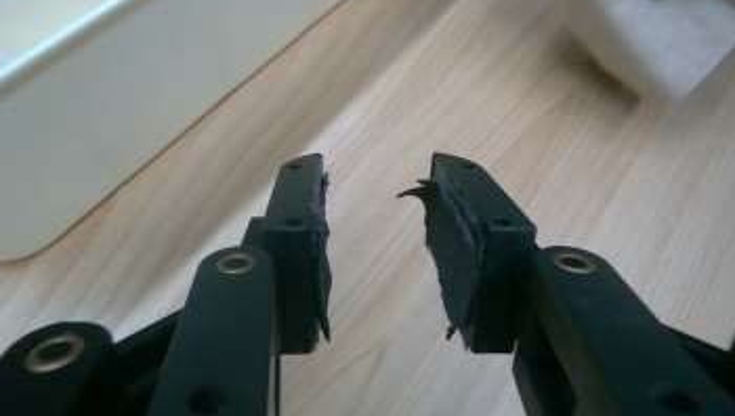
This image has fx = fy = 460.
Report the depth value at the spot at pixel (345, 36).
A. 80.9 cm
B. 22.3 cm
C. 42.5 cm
B

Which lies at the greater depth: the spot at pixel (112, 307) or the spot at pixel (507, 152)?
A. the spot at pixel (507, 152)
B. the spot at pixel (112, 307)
A

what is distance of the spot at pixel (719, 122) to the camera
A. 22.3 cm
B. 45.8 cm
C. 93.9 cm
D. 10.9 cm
A

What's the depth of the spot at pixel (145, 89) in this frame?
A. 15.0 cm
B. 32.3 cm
A

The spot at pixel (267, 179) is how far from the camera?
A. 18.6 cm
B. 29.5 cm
A

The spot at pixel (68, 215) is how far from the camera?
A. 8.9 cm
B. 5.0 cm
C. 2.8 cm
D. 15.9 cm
D

